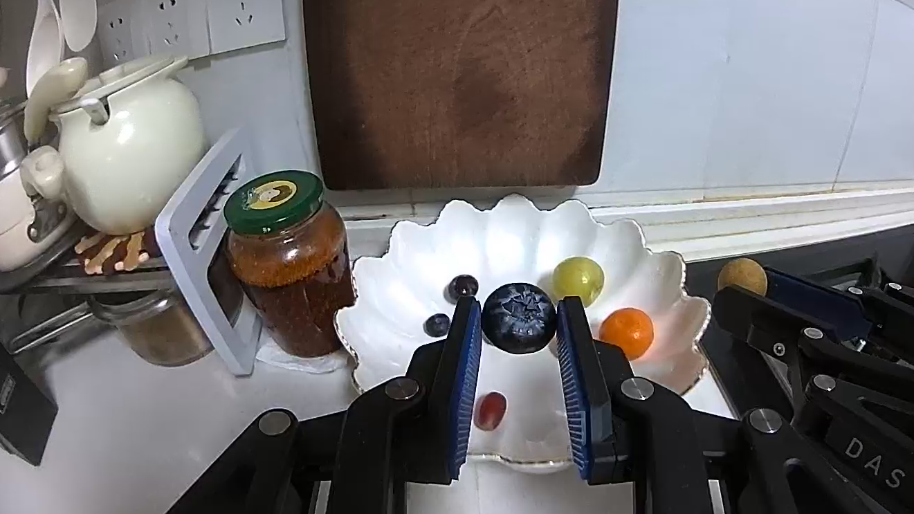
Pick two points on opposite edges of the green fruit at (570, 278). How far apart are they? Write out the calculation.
True span ~ 4.6 cm
Opposite edges: (552, 275), (603, 285)
Apparent span = sqrt((603 - 552)**2 + (285 - 275)**2) = 52 px
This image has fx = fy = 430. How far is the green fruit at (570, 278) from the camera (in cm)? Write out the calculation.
Distance = focal length * true span / apparent span = 430 * 4.6 / 52 = 38.0 cm
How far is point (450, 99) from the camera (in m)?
0.357
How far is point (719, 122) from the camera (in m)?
0.436
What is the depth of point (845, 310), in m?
0.126
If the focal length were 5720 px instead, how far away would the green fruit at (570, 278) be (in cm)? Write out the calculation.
Distance = focal length * true span / apparent span = 5720 * 4.6 / 52 = 506.0 cm
